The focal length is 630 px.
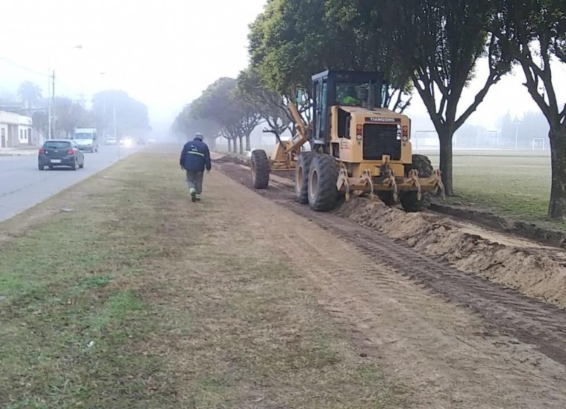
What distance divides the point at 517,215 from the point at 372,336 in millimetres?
9486

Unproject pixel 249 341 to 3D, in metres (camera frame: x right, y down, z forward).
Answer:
(-0.29, 1.19, 5.43)

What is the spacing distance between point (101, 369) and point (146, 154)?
5269cm

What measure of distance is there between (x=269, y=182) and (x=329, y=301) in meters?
17.4

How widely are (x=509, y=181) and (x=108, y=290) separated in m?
22.0

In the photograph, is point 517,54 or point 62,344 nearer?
point 62,344

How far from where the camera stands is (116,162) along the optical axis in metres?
38.7

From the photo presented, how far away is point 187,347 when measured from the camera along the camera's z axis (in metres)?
5.23

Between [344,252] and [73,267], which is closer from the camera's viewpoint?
[73,267]

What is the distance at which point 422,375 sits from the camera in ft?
15.7

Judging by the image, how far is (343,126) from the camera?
15.1 meters

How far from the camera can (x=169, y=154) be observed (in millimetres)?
57656

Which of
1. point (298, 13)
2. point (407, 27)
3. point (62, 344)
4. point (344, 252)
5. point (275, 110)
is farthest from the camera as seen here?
point (275, 110)

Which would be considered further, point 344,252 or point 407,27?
point 407,27

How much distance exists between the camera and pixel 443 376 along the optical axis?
15.7 feet

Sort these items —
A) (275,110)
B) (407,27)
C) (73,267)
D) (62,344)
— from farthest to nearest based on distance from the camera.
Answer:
(275,110) > (407,27) > (73,267) > (62,344)

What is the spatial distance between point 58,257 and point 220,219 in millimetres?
4672

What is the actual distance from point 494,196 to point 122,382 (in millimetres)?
15974

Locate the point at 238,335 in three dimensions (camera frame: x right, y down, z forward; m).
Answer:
(-0.40, 1.17, 5.57)

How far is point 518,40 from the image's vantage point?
1417 cm

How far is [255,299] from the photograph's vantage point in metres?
6.70

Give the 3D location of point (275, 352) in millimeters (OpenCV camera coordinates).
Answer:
(-61, 1224, 5180)

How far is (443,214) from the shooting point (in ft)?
50.3
